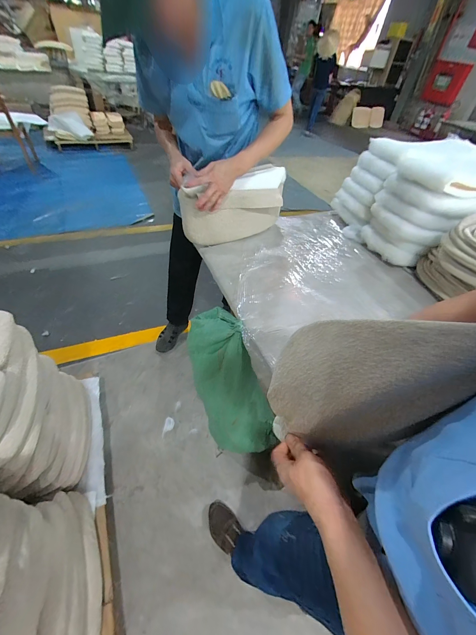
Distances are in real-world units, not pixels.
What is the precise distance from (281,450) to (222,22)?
970 mm

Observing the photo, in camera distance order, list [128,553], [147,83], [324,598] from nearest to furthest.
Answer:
[324,598] → [147,83] → [128,553]

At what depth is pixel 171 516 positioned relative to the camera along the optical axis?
39.72 inches

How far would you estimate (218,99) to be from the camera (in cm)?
72.8

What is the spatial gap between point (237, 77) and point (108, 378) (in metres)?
1.419

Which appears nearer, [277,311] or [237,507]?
[277,311]

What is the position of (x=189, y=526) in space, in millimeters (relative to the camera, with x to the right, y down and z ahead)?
(-188, 811, 1001)

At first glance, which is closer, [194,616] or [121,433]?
[194,616]

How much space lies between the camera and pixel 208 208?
2.794 feet

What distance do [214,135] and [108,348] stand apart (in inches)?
48.37

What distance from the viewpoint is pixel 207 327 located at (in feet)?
2.874

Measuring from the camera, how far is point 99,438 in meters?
1.088

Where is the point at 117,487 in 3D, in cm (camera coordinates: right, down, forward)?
(-50.3, 71.0, 107.9)

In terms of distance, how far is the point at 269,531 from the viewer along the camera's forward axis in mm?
619

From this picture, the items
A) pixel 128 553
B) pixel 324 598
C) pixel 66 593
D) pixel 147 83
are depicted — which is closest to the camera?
pixel 324 598

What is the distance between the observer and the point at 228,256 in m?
0.924

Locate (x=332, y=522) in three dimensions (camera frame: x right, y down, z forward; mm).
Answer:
(115, 249, 312)

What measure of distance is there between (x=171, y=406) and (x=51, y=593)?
0.732 m

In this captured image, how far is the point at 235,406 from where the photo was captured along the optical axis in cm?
95.1

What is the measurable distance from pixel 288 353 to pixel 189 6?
0.837 m

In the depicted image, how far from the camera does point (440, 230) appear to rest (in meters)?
0.872

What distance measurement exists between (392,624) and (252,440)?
80.6 cm

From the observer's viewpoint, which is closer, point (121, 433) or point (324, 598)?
point (324, 598)
